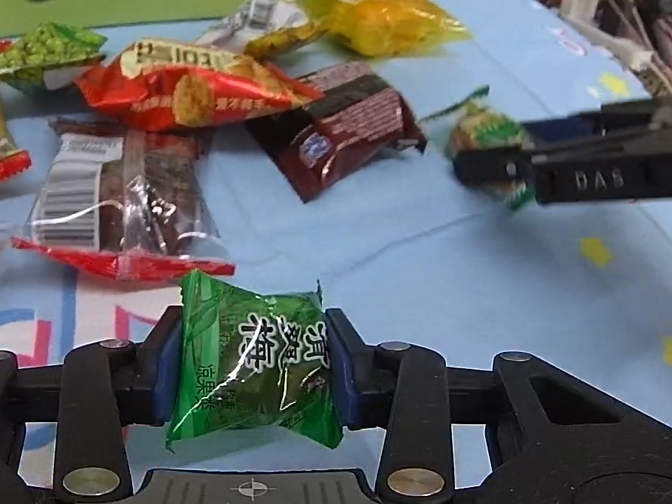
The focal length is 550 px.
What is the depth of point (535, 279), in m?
0.240
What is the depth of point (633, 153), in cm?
17.6
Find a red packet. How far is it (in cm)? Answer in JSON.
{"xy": [189, 85], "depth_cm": 23.6}
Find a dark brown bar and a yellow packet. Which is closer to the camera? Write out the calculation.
Dark brown bar: pixel (336, 125), depth ≈ 25.9 cm
Yellow packet: pixel (384, 22), depth ≈ 33.8 cm
Comparison: 25.9 < 33.8
Closer: dark brown bar
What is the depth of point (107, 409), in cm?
7.7
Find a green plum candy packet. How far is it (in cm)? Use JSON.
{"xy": [253, 365], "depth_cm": 12.8}
